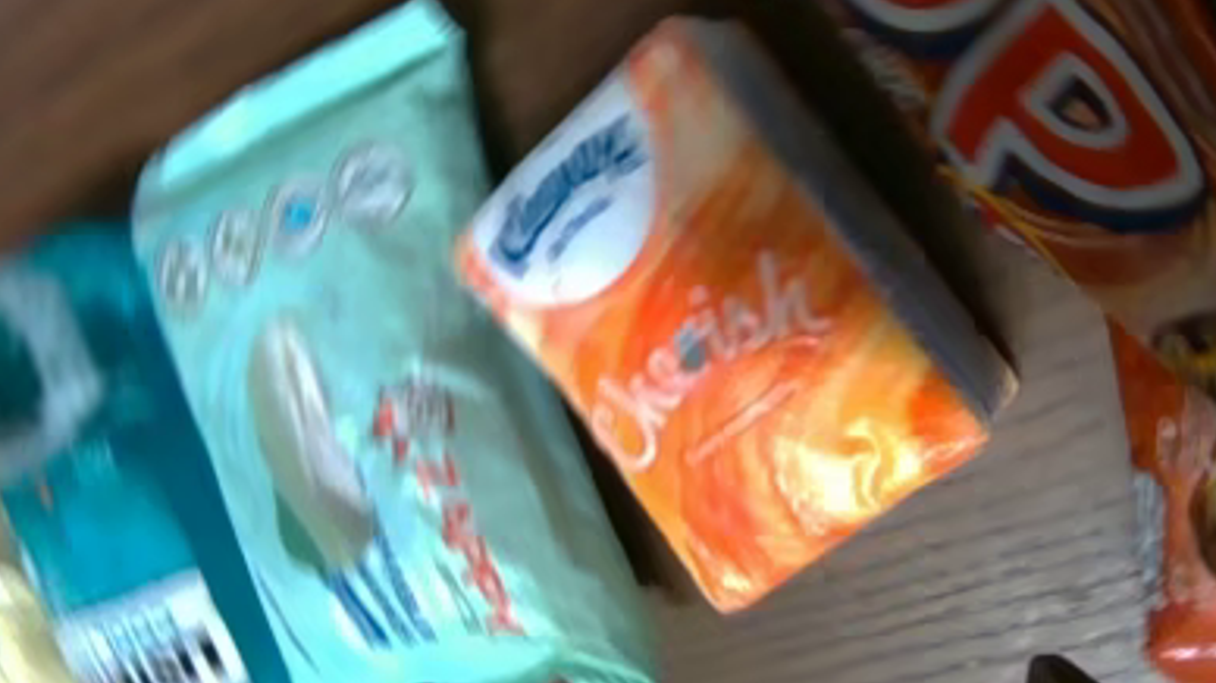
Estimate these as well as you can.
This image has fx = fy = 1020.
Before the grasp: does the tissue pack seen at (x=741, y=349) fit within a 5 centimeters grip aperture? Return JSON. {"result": false}
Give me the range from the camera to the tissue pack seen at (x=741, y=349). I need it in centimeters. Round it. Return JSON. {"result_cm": 14}
